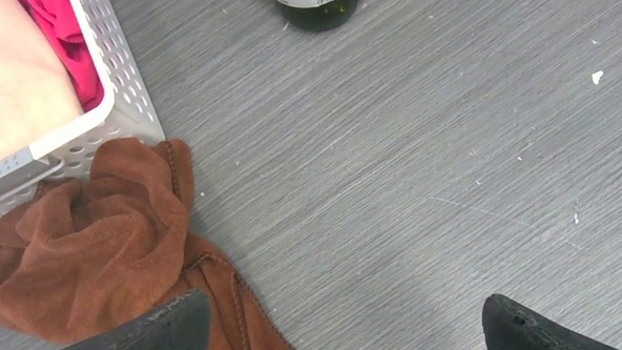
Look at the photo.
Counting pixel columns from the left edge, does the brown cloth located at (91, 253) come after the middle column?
no
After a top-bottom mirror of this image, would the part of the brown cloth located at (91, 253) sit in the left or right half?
left
